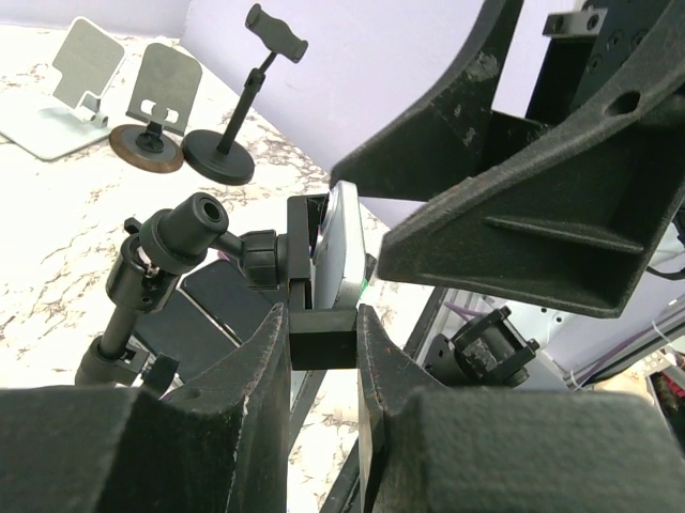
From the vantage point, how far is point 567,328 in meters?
0.761

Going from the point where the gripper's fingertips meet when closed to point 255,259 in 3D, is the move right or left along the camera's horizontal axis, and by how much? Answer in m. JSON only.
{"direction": "left", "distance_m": 0.029}

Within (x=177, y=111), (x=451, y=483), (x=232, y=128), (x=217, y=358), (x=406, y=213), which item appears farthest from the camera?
(x=406, y=213)

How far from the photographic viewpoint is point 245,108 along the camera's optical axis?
58.5 centimetres

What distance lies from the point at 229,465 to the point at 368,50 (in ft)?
2.585

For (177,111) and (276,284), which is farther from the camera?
(177,111)

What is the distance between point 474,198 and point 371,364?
0.060m

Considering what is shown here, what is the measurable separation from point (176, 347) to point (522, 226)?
34.7 cm

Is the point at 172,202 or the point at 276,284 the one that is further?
the point at 172,202

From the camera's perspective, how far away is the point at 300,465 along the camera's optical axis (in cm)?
7.0

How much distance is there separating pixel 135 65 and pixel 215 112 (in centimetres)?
14.3

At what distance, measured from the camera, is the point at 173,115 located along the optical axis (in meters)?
0.526

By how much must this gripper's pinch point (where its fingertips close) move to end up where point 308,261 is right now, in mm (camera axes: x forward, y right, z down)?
(7, -7, -19)

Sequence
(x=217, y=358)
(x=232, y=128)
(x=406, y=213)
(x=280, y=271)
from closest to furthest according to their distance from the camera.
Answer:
1. (x=280, y=271)
2. (x=217, y=358)
3. (x=232, y=128)
4. (x=406, y=213)

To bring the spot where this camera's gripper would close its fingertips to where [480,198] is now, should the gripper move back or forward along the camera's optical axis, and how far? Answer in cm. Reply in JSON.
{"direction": "back", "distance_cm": 2.8}

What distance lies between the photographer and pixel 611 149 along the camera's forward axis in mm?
119

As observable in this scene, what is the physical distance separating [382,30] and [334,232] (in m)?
0.670

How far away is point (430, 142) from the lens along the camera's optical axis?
0.206 metres

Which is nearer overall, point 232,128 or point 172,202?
point 172,202

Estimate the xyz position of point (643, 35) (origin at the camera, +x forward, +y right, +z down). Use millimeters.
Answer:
(136, 97, -74)

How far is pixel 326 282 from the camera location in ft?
0.488

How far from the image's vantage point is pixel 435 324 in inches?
26.10

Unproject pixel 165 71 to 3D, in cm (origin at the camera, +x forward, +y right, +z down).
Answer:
(50.9, -22.1, -23.4)

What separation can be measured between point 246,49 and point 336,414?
35.91 inches

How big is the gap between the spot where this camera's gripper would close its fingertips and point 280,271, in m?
0.030

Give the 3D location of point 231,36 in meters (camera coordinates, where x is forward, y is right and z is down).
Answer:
(0.817, -0.225, -0.443)

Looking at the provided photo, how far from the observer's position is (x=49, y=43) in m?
0.603
